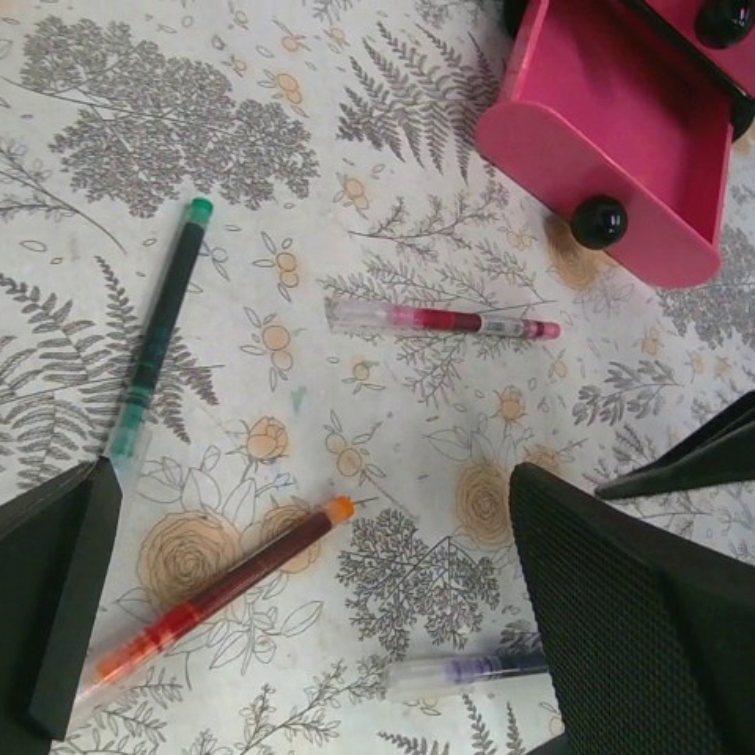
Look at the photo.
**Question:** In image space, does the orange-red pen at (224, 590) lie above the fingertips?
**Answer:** No

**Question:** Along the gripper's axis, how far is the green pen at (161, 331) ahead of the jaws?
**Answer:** 9.5 cm

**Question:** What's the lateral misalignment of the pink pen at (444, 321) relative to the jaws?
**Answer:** Right: 6.2 cm

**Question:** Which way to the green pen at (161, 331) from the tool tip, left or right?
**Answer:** Left

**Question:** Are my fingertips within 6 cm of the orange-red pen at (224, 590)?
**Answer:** No

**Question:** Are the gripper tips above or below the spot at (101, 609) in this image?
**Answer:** Above

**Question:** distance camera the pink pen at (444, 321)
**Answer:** 32.4 cm

